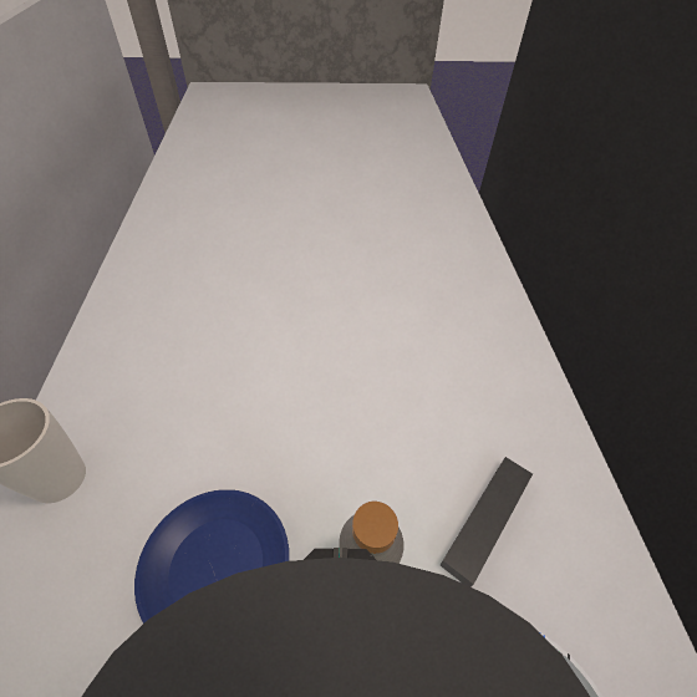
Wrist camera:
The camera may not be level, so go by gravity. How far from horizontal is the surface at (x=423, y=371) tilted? 0 degrees
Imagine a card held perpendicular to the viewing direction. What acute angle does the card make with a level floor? 40 degrees
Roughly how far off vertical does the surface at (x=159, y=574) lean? 65 degrees
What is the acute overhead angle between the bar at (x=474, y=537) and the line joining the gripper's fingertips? 52 degrees
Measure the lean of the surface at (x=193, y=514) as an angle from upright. 63 degrees
